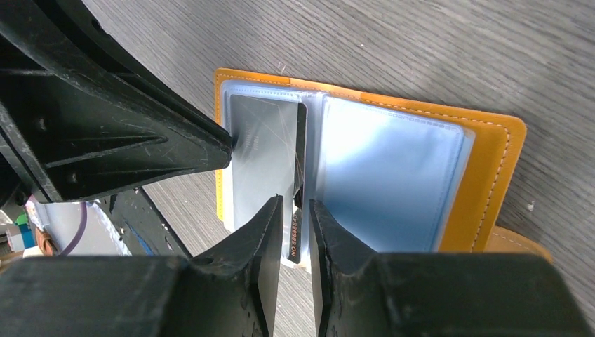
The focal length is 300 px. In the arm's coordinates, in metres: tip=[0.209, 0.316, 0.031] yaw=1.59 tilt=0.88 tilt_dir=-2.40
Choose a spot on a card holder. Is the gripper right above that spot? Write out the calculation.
Card holder: at (499, 130)
Spot straight below the gripper: (299, 201)
Offset right in the image ≈ 0.079 m
Offset up in the image ≈ 0.042 m
Image right, in the arm's axes = (cos(yaw), sin(yaw)) = (cos(1.59), sin(1.59)) = (-0.019, 1.000)
Image up, in the arm's axes = (-sin(yaw), cos(yaw)) = (-1.000, -0.019)
Move = offset right × image right + offset up × image up = 0.079 × (-0.019, 1.000) + 0.042 × (-1.000, -0.019) = (-0.044, 0.078) m
New position = tip + move = (0.209, 0.316) + (-0.044, 0.078) = (0.165, 0.394) m
Distance to move = √((-0.044)² + 0.078²) = 0.090 m
Lined up (within 0.02 m)? 0.090 ≥ 0.02, so no
